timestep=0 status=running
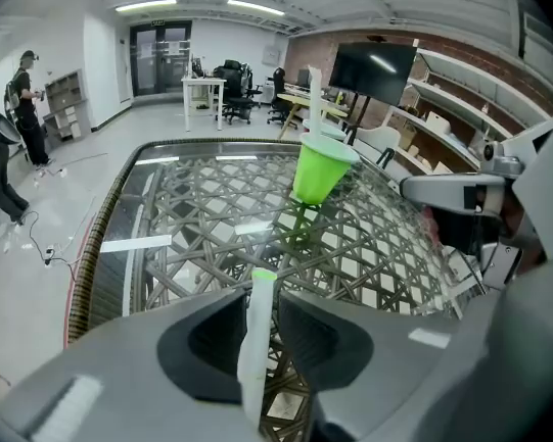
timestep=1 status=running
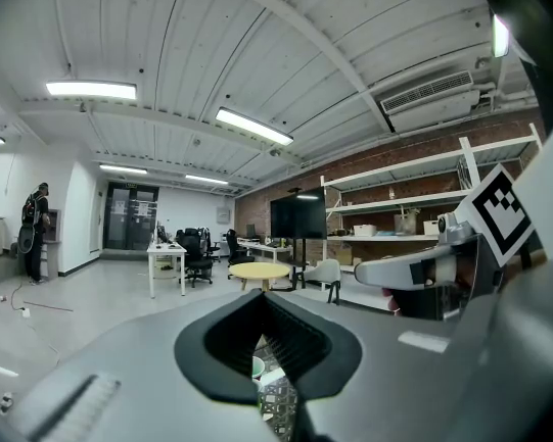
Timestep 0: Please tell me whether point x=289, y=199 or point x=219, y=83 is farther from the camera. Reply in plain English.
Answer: Point x=219, y=83 is further.
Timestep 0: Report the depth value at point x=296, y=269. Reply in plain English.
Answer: Somewhere near 152 millimetres.
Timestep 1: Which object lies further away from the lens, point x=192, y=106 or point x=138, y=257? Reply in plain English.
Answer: I'd go with point x=138, y=257.
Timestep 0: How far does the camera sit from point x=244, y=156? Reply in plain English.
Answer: 285 millimetres or so.
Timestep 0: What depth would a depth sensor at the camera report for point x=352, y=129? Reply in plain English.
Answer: Estimated at 1370 millimetres.
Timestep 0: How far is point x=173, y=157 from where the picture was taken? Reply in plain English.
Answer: Close to 232 millimetres.
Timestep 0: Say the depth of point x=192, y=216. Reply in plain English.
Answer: It's 161 millimetres away.
